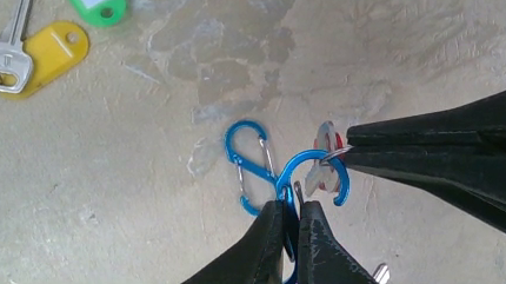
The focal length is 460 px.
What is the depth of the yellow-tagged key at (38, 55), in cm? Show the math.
True size ≈ 2.3 cm
Edge pixels: (26, 38), (54, 79)
Size in pixels = √((54 − 26)² + (79 − 38)²) = 50 px
Depth = focal length × true size / size in pixels = 460 × 2.3 / 50 = 21.2 cm
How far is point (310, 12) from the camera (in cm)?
25.3
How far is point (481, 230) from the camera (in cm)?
28.0
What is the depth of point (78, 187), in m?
0.23
